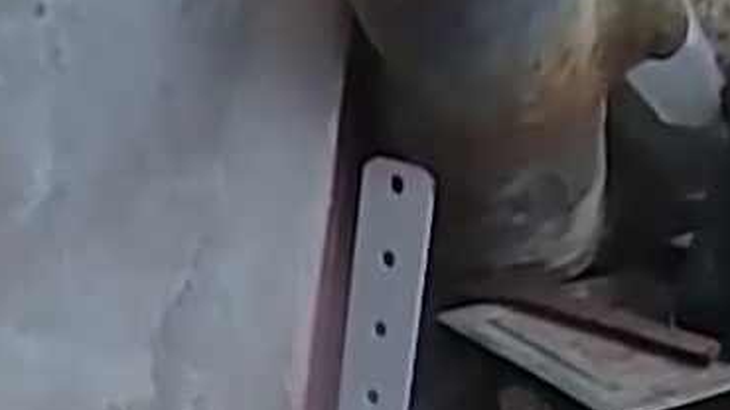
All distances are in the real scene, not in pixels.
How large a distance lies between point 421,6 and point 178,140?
0.172 metres

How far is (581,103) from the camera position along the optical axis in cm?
63.0

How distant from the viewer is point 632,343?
2.364 ft

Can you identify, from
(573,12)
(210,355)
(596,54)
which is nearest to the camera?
(573,12)

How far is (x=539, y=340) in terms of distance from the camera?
72.7 centimetres

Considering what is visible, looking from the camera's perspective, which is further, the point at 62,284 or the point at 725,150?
the point at 725,150

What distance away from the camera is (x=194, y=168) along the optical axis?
25.56 inches

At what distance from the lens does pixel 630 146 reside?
82.2 cm

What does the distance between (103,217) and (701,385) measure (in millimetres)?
301

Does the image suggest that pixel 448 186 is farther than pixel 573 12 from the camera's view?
Yes

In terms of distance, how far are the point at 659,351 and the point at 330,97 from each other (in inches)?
8.72

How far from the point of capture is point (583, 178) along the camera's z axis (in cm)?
69.6

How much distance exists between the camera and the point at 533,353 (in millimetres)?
702

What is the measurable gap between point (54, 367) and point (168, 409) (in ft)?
0.203

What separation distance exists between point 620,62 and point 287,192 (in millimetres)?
162

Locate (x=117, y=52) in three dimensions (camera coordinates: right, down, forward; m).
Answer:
(-0.111, -0.068, 0.623)

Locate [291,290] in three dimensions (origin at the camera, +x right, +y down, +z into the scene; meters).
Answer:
(-0.036, 0.041, 0.672)

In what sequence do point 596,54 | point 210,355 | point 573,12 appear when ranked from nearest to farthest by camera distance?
point 573,12 → point 596,54 → point 210,355

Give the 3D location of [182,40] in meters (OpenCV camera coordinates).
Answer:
(-0.083, -0.075, 0.635)

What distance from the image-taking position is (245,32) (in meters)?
0.619

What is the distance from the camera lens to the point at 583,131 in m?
0.658

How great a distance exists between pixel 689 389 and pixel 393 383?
0.482 feet

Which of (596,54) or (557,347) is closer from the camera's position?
(596,54)
